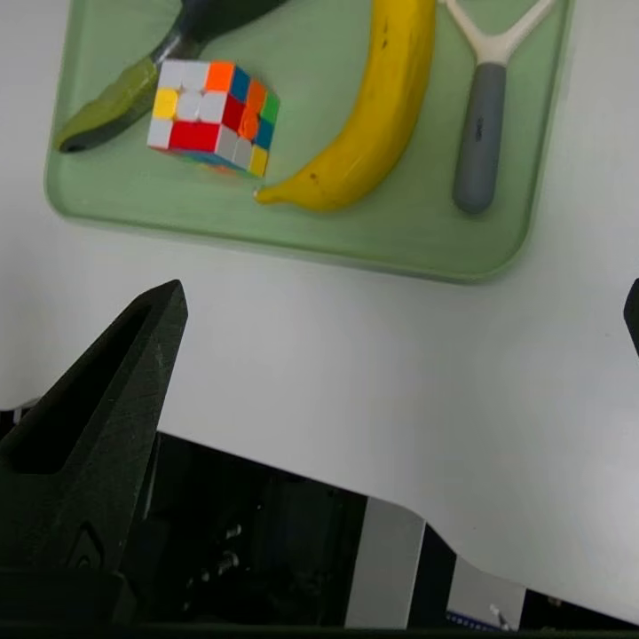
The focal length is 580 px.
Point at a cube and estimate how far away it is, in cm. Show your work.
Location: (213, 105)
Opposite edges: (153, 103), (275, 124)
Size in the image = sqrt((275 - 153)^2 + (124 - 103)^2) = 124 px
Real size ≈ 7.7 cm
Depth = focal length * real size / size in the image = 580 * 7.7 / 124 = 36.0 cm
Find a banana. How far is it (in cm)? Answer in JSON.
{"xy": [343, 174], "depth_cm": 33.6}
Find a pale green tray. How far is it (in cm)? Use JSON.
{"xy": [403, 232], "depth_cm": 35.6}
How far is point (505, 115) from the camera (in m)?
0.336
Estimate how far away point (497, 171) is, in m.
0.323
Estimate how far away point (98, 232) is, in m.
0.451
